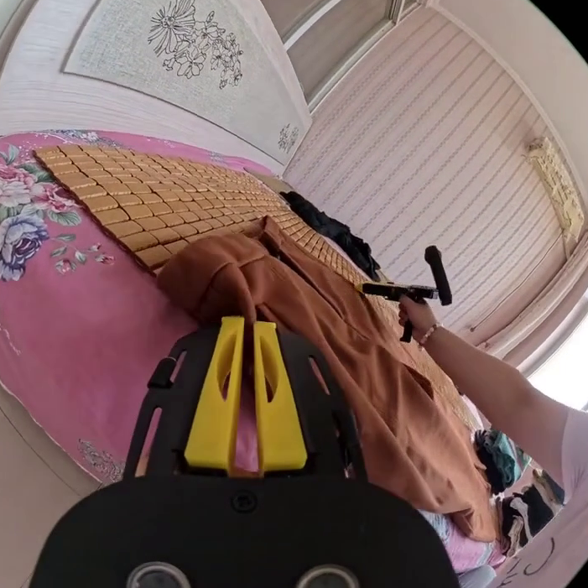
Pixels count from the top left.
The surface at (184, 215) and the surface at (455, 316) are 2413 millimeters apart.
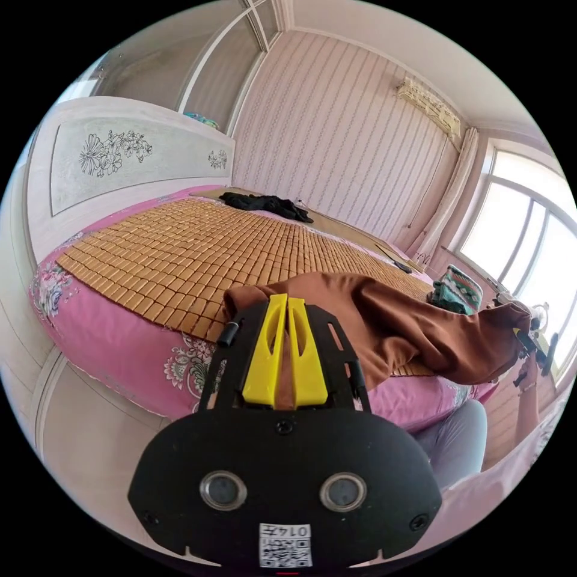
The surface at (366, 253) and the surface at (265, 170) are 1454 millimeters apart.
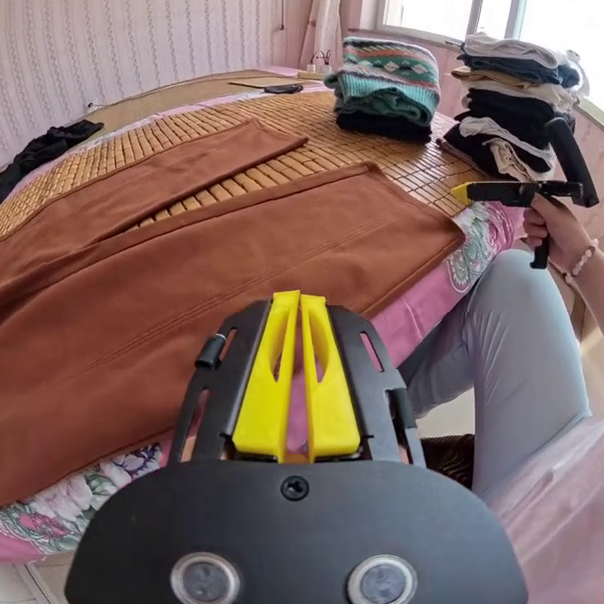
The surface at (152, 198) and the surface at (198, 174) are 92 millimeters apart.
